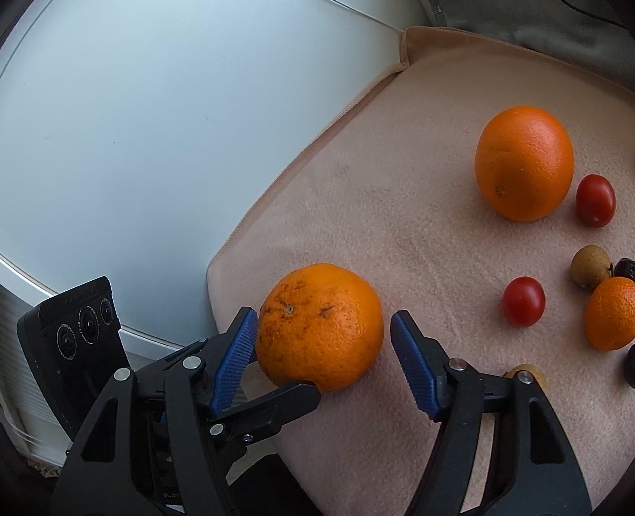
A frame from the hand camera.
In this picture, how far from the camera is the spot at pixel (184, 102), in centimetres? 17.5 cm.
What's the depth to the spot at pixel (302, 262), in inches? About 7.8 in from the camera.
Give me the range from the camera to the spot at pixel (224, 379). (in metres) Depth: 0.075 m.
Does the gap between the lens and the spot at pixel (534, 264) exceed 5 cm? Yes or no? yes
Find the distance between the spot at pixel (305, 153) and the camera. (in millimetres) 265 mm or so.
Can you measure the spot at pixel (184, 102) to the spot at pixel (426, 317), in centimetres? Roughly 25.6 cm in a straight line.
